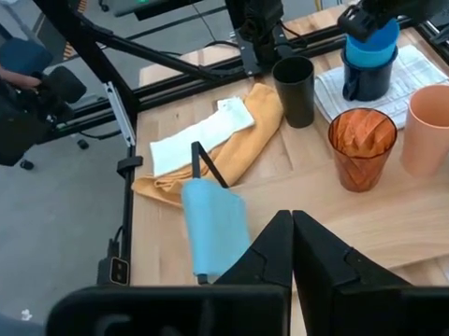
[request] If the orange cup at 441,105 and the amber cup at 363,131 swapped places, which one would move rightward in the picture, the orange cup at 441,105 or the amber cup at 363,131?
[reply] the amber cup
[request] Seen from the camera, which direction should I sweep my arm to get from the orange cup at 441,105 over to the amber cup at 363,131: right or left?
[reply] left
